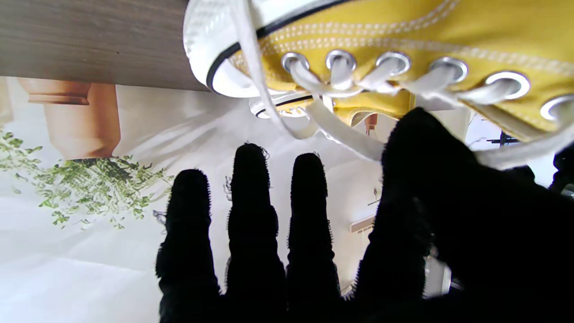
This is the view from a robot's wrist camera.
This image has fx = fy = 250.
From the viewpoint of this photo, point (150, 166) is 40.6 cm away.
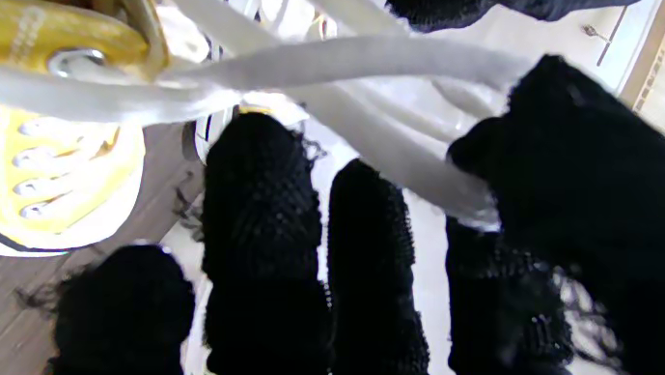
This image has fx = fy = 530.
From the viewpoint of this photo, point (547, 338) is 11.3 cm away.
